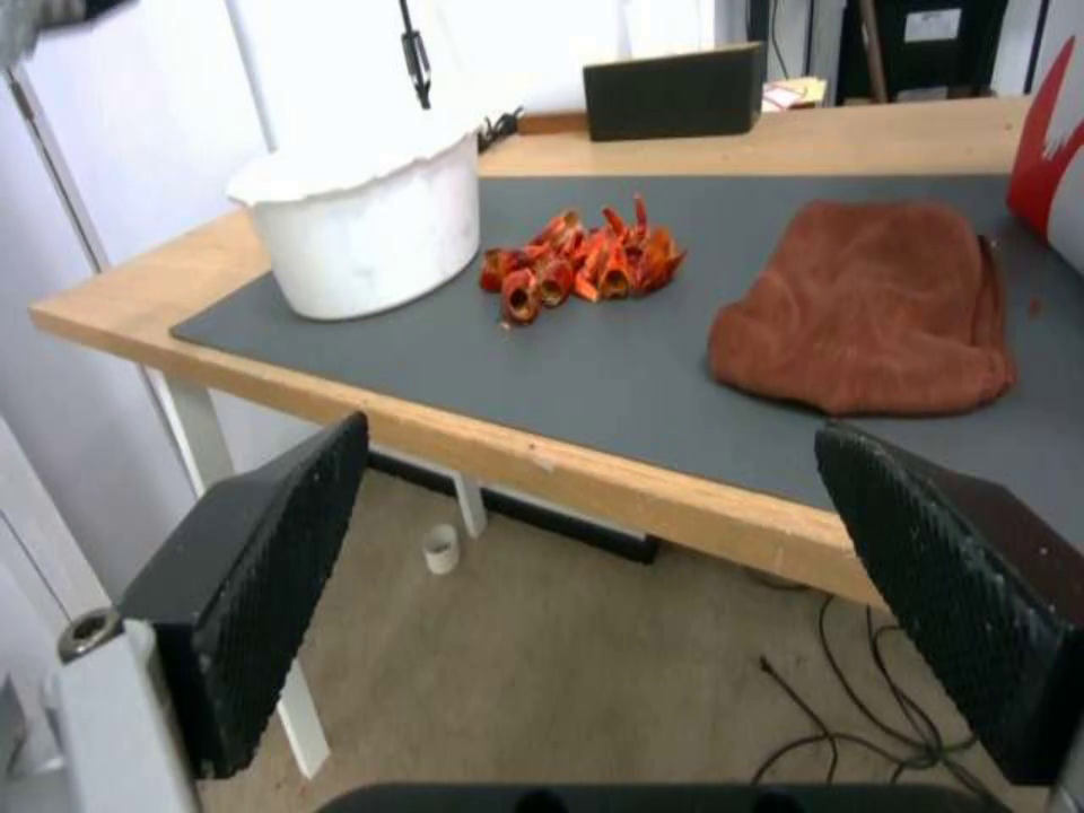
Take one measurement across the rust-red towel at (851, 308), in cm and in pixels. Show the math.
Real size ≈ 16.4 cm
Opposite edges: (723, 308), (1004, 308)
Size in the image = 1004 - 723 = 281 px
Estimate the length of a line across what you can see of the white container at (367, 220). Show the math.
Real size ≈ 18.6 cm
Opposite edges: (265, 247), (477, 193)
Size in the image = sqrt((477 - 265)^2 + (247 - 193)^2) = 219 px
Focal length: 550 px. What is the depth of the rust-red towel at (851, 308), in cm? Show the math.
Distance from the camera = focal length * real size / size in the image = 550 * 16.4 / 281 = 32.1 cm
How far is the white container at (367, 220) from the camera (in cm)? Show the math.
Distance from the camera = focal length * real size / size in the image = 550 * 18.6 / 219 = 46.7 cm
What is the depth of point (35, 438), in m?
1.01
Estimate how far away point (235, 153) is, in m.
1.21
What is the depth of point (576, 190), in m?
0.64
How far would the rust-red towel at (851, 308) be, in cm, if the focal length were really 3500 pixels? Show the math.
Distance from the camera = focal length * real size / size in the image = 3500 * 16.4 / 281 = 204.3 cm
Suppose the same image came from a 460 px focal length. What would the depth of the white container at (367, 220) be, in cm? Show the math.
Distance from the camera = focal length * real size / size in the image = 460 * 18.6 / 219 = 39.1 cm
